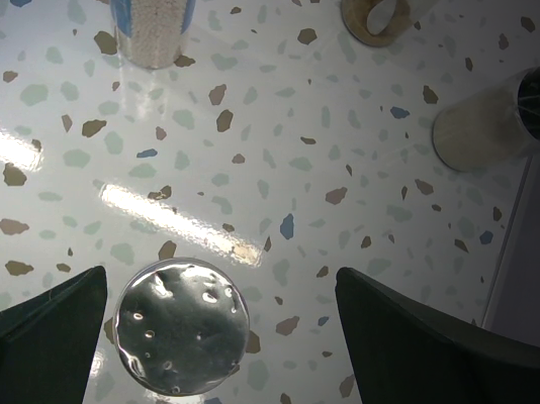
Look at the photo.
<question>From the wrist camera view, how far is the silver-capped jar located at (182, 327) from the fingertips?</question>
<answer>1.2 in</answer>
